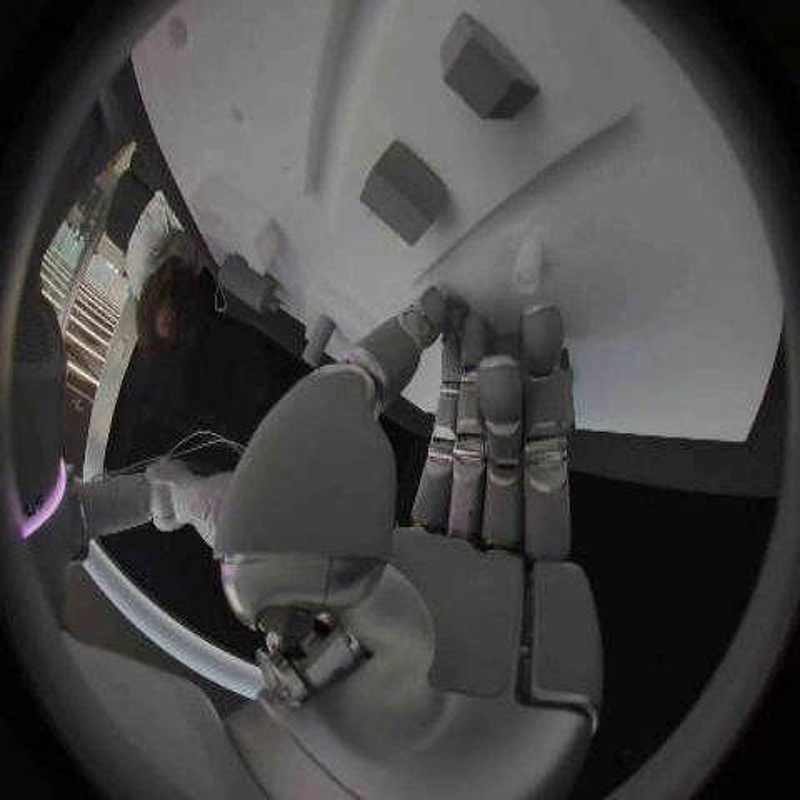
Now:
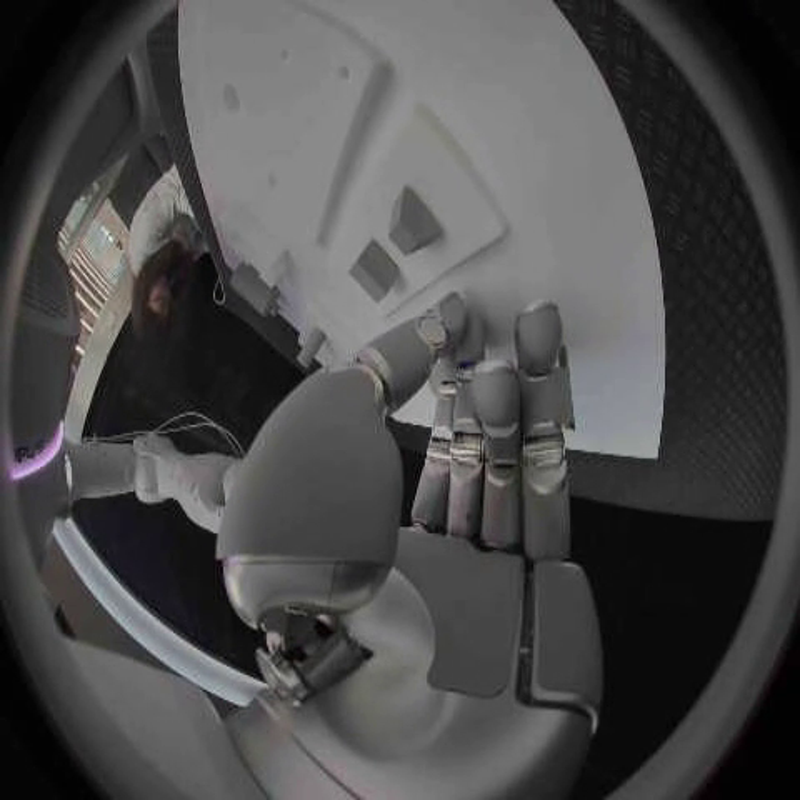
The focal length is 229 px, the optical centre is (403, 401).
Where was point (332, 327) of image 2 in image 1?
[342, 310]
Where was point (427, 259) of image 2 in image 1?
[493, 161]
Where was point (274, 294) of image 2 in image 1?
[269, 284]
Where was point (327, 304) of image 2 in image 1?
[332, 281]
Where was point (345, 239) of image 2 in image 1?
[349, 163]
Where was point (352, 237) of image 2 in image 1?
[360, 156]
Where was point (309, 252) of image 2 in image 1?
[301, 212]
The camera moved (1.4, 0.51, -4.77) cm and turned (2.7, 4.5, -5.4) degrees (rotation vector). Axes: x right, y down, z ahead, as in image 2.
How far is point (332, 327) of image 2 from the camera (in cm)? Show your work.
Same point in image 1: (342, 310)
Lens distortion: too large to triangulate
Depth by eye: about 21.1 cm
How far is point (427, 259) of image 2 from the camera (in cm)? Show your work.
Same point in image 1: (493, 161)
Lens distortion: too large to triangulate
Depth by eye: about 9.8 cm
